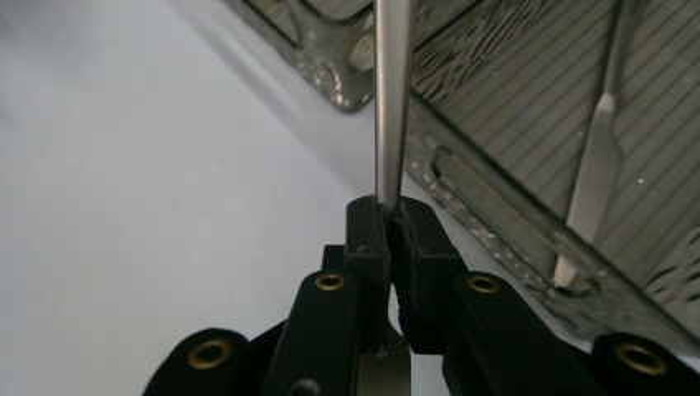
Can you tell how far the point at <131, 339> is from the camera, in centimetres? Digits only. 18.9
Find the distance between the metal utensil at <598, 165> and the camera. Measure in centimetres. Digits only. 20.6
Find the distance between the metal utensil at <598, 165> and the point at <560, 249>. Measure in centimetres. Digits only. 10.3
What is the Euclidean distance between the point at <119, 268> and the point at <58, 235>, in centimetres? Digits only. 4.6
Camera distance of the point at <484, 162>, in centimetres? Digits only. 13.4
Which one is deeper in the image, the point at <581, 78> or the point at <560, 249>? point at <581, 78>
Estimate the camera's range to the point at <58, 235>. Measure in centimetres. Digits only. 21.1
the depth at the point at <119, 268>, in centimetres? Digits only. 20.2
